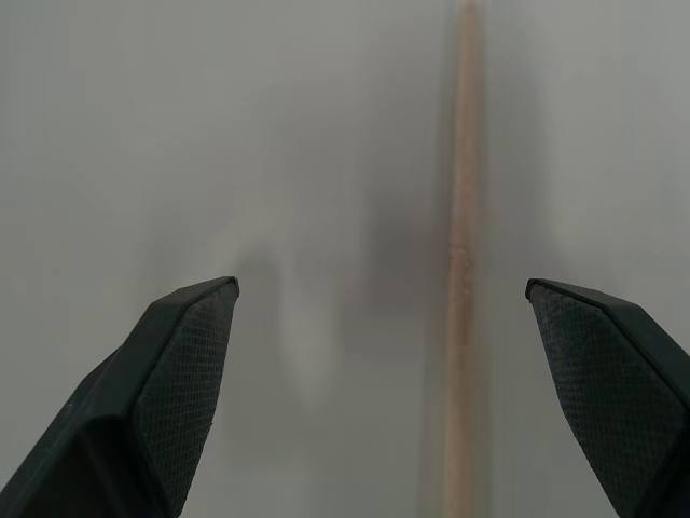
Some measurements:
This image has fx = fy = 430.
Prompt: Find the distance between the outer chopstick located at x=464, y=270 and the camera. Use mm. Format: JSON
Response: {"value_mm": 117}

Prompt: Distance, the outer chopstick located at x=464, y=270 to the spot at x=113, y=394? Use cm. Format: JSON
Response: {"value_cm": 8.9}

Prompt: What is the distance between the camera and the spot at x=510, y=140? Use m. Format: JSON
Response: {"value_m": 0.123}

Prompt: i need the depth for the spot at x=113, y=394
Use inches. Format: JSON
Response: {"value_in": 2.2}

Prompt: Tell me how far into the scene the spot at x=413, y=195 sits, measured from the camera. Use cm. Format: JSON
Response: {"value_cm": 12.1}

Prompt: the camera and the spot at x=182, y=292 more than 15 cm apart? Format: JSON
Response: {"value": false}

